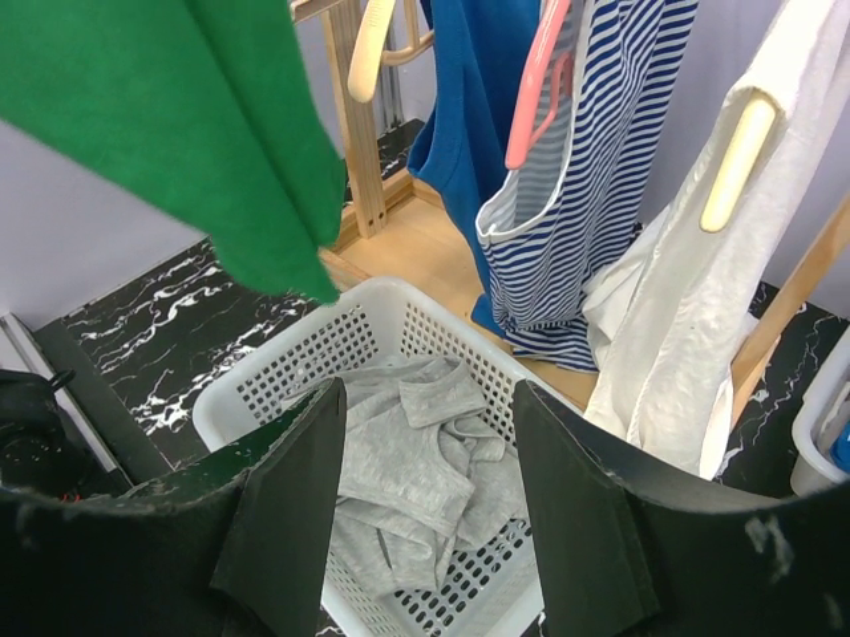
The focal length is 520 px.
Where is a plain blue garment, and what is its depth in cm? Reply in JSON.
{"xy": [482, 36], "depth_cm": 39.8}
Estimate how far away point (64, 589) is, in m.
0.043
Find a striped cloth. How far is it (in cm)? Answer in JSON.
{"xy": [555, 198], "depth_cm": 34.0}
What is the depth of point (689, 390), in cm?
34.4
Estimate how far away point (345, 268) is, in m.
0.694
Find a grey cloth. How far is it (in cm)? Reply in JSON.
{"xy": [429, 481], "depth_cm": 46.6}
